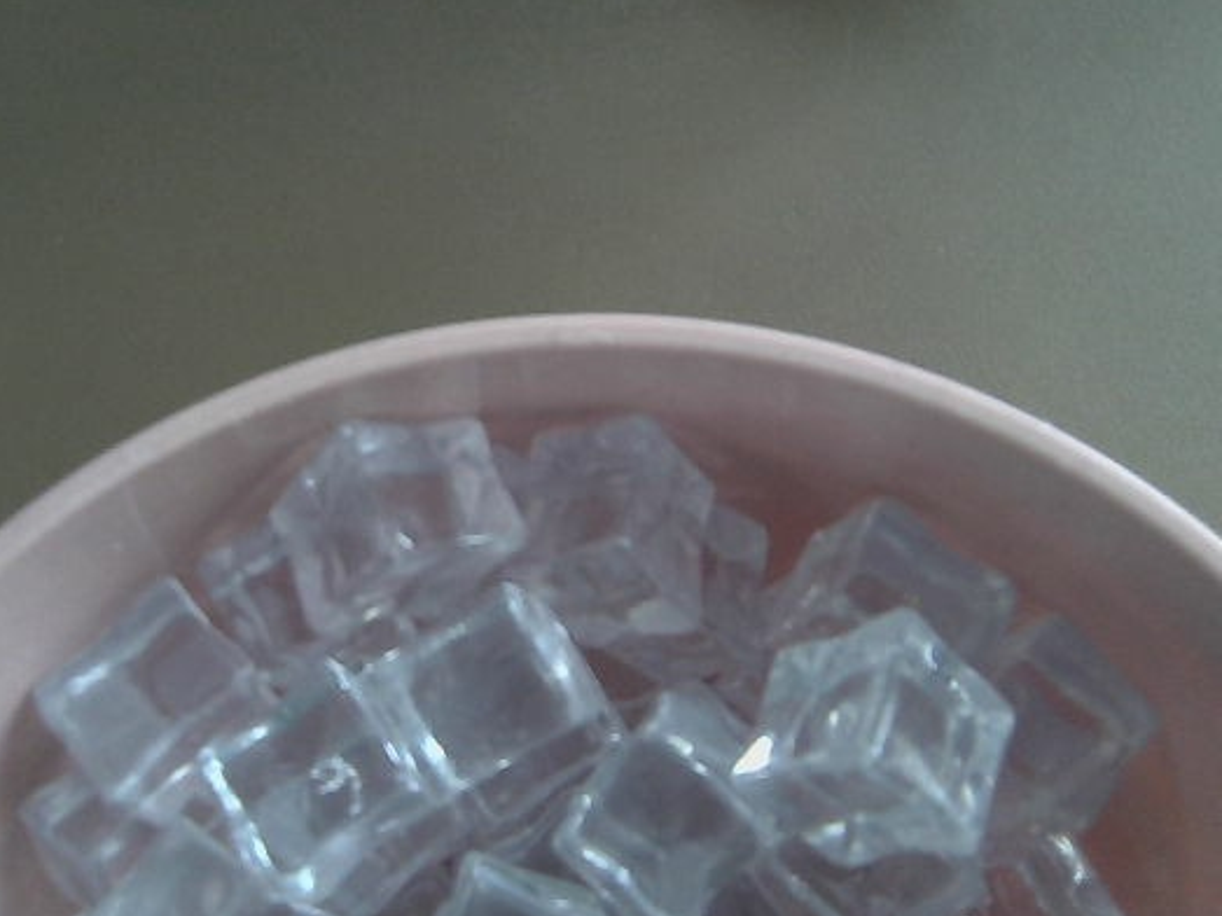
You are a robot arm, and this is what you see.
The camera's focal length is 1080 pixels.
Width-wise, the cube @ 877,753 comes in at 0.032 metres.
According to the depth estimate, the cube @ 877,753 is 0.141 metres from the camera.
